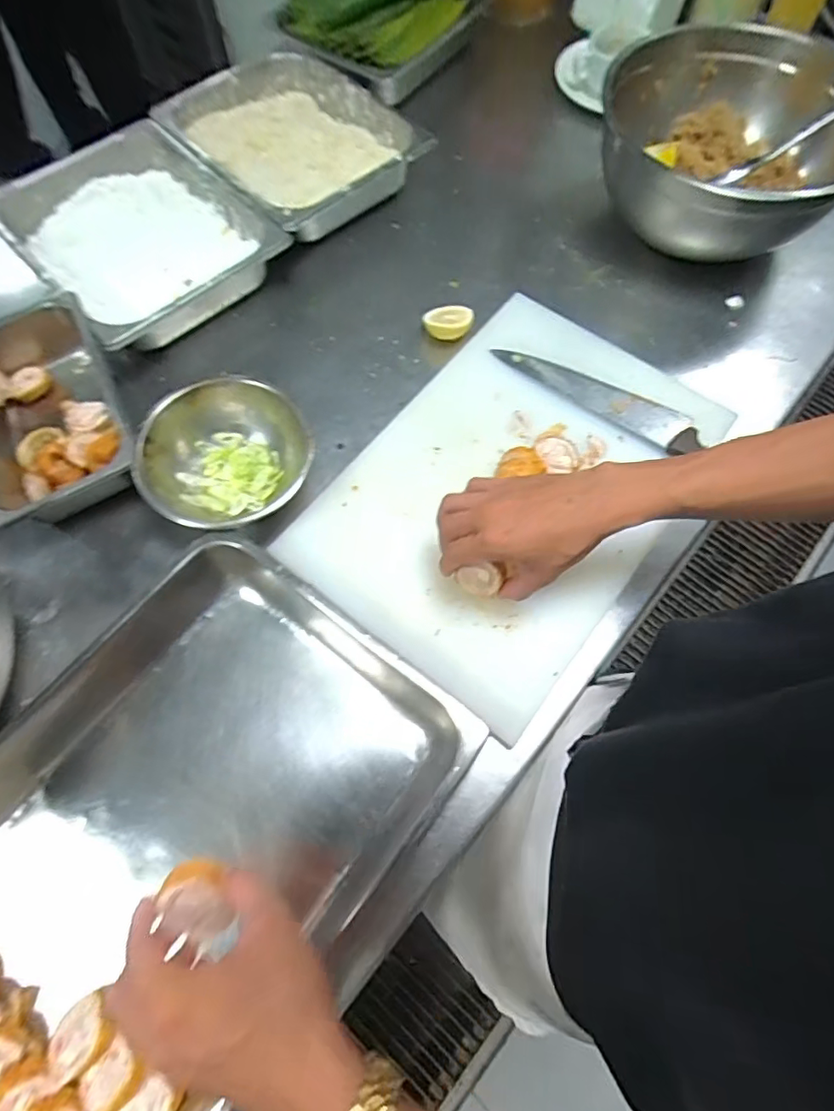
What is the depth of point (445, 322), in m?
0.67
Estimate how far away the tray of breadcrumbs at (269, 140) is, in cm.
78.3
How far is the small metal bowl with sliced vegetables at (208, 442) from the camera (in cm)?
56.4
